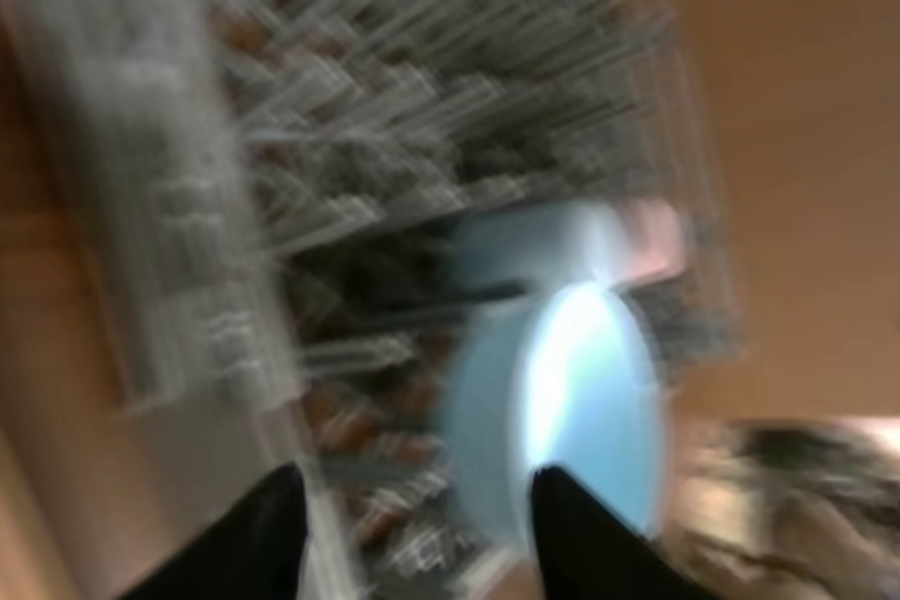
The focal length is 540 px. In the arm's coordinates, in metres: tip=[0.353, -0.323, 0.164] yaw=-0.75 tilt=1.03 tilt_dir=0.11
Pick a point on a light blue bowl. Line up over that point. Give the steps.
Light blue bowl: at (554, 400)
Where the gripper would land: (98, 460)
Gap right in the image ≈ 0.168 m
Gap up in the image ≈ 0.028 m
Image right, in the arm's axes = (cos(yaw), sin(yaw)) = (cos(-0.75), sin(-0.75)) = (0.732, -0.682)
Image up, in the arm's axes = (-sin(yaw), cos(yaw)) = (0.682, 0.732)
Move = gap right × image right + gap up × image up = 0.168 × (0.732, -0.682) + 0.028 × (0.682, 0.732) = (0.142, -0.094) m
Goal = tip + move = (0.353, -0.323) + (0.142, -0.094) = (0.495, -0.417) m
Distance to move = √(0.142² + (-0.094)²) = 0.170 m
Already lined up (within 0.02 m)? 0.170 ≥ 0.02, so no
